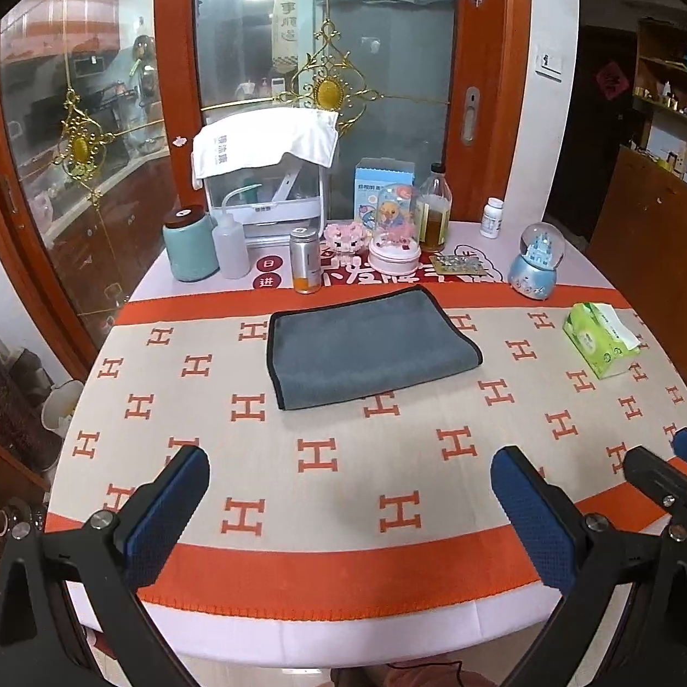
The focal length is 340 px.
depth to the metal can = 55.3 centimeters.
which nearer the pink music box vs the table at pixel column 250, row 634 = The table.
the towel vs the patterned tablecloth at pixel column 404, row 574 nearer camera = The patterned tablecloth.
